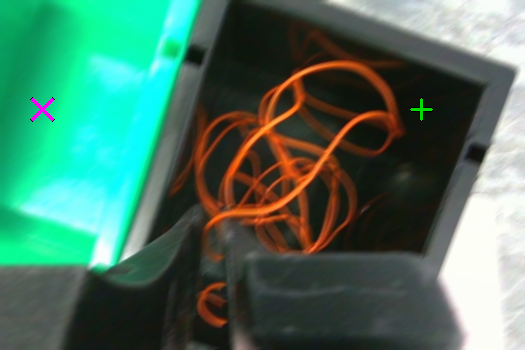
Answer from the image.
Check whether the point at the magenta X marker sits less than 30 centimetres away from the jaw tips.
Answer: yes
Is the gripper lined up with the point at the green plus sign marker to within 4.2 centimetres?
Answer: no
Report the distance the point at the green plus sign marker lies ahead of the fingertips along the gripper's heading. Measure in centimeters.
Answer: 3.3 centimetres
